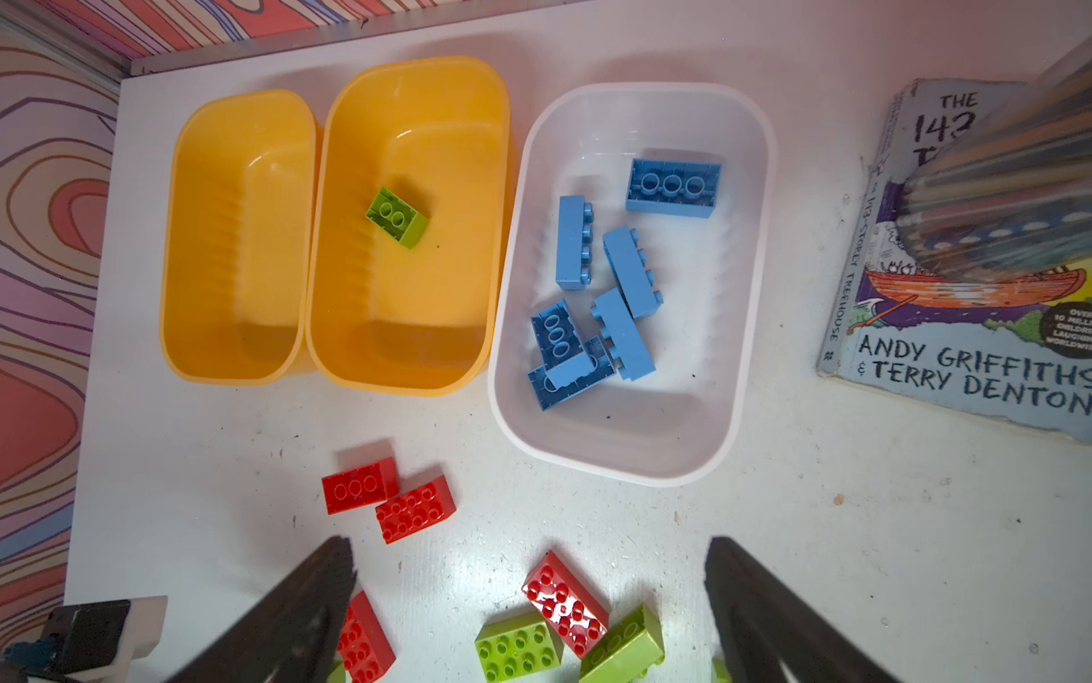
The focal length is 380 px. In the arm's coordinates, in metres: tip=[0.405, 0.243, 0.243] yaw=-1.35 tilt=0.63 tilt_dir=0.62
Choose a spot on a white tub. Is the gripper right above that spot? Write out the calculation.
White tub: at (650, 430)
Going straight down, the gripper lands at: (596, 436)
Offset right in the picture ≈ 0.042 m
Offset up in the picture ≈ 0.005 m
Picture right, in the arm's axes = (cos(yaw), sin(yaw)) = (cos(-1.35), sin(-1.35)) = (0.219, -0.976)
Picture up, in the arm's axes = (-sin(yaw), cos(yaw)) = (0.976, 0.219)
Move = offset right × picture right + offset up × picture up = 0.042 × (0.219, -0.976) + 0.005 × (0.976, 0.219) = (0.014, -0.040) m
Goal = tip + move = (0.405, 0.243) + (0.014, -0.040) = (0.419, 0.203) m
Length of the move = √(0.014² + (-0.040)²) = 0.042 m
Lined up (within 0.02 m)? 0.042 ≥ 0.02, so no
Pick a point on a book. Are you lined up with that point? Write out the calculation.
Book: at (972, 347)
Going straight down, the gripper lands at: (596, 436)
Offset right in the picture ≈ 0.233 m
Offset up in the picture ≈ 0.059 m
Picture right, in the arm's axes = (cos(yaw), sin(yaw)) = (cos(-1.35), sin(-1.35)) = (0.219, -0.976)
Picture up, in the arm's axes = (-sin(yaw), cos(yaw)) = (0.976, 0.219)
Move = offset right × picture right + offset up × picture up = 0.233 × (0.219, -0.976) + 0.059 × (0.976, 0.219) = (0.109, -0.214) m
Goal = tip + move = (0.405, 0.243) + (0.109, -0.214) = (0.514, 0.029) m
Length of the move = √(0.109² + (-0.214)²) = 0.240 m
Lined up (within 0.02 m)? 0.240 ≥ 0.02, so no
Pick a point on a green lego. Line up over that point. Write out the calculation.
Green lego: at (517, 644)
Going straight down, the gripper lands at: (596, 436)
Offset right in the picture ≈ -0.063 m
Offset up in the picture ≈ -0.150 m
Picture right, in the arm's axes = (cos(yaw), sin(yaw)) = (cos(-1.35), sin(-1.35)) = (0.219, -0.976)
Picture up, in the arm's axes = (-sin(yaw), cos(yaw)) = (0.976, 0.219)
Move = offset right × picture right + offset up × picture up = -0.063 × (0.219, -0.976) + (-0.150) × (0.976, 0.219) = (-0.160, 0.029) m
Goal = tip + move = (0.405, 0.243) + (-0.160, 0.029) = (0.245, 0.272) m
Length of the move = √((-0.160)² + 0.029²) = 0.163 m
Lined up before the move (within 0.02 m)? 0.163 ≥ 0.02, so no
